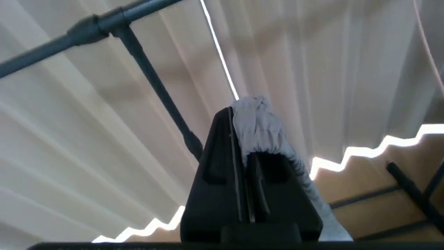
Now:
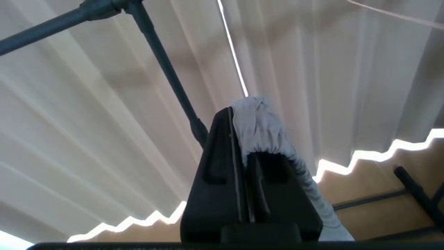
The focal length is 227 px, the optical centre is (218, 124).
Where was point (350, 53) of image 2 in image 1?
[337, 57]
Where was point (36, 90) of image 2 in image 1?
[30, 108]
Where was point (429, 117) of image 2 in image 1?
[418, 113]
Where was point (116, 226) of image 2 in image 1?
[115, 238]
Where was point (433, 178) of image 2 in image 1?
[424, 173]
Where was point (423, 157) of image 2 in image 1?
[414, 152]
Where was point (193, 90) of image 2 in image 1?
[186, 100]
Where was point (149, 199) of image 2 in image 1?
[147, 208]
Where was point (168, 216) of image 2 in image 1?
[168, 222]
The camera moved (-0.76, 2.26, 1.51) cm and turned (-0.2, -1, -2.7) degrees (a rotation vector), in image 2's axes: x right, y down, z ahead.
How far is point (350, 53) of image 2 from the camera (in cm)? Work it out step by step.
In image 1: (337, 57)
Lens distortion: small
With the camera's turn undone = (337, 57) rotated by (0.2, 1, 2.7) degrees = (345, 61)
Parallax in y = 61 - 53 = 8 px, too small to triangulate
Depth ≈ 70.9 cm
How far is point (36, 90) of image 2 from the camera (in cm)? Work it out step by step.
In image 1: (30, 108)
Lens distortion: small
With the camera's turn undone = (30, 108) rotated by (0.2, 1, 2.7) degrees = (37, 99)
Parallax in y = 99 - 90 = 9 px, too small to triangulate
Depth ≈ 65.3 cm
